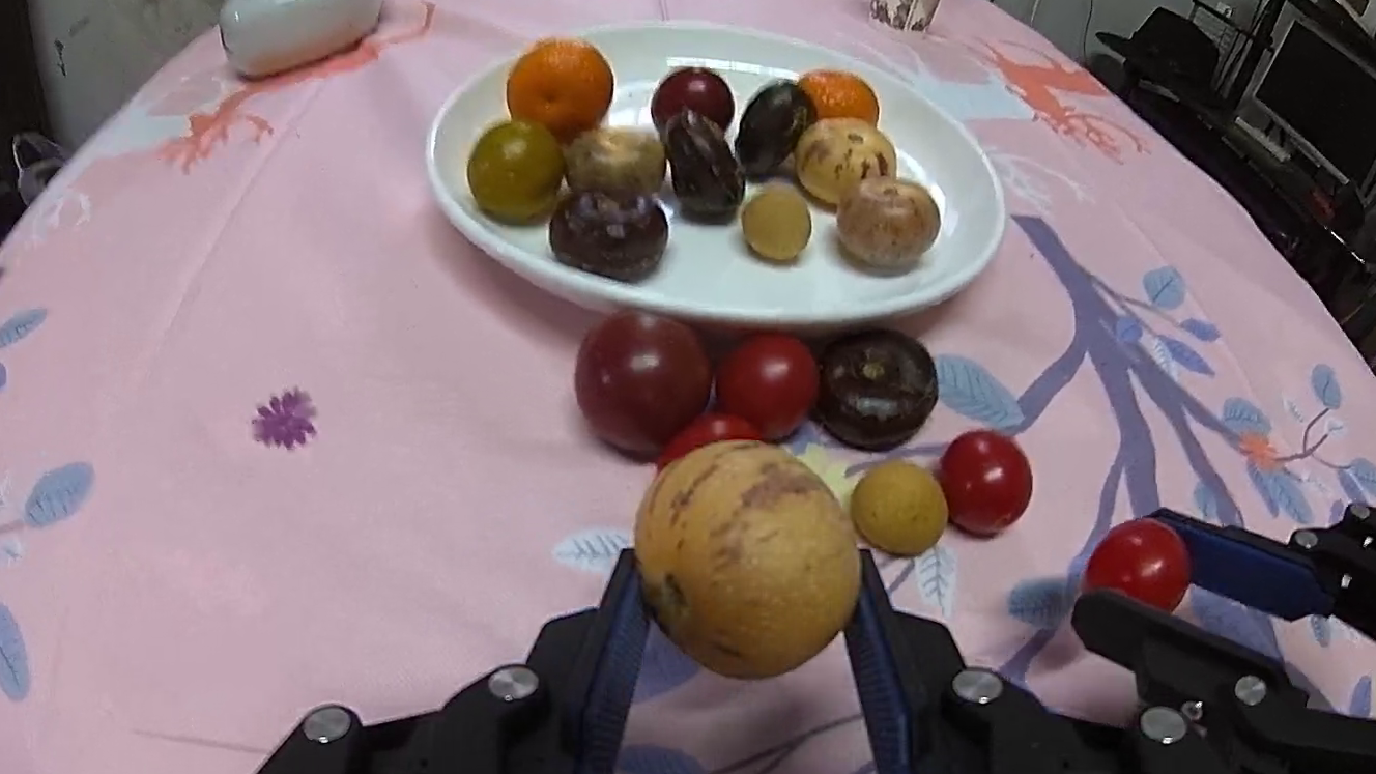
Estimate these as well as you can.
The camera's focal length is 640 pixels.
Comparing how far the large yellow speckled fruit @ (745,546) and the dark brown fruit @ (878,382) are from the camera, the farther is the dark brown fruit.
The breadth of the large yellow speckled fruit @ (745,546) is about 3.6 cm.
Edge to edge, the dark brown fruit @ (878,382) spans 3.8 cm.
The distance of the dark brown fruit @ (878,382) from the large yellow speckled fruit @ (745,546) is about 11.5 cm.
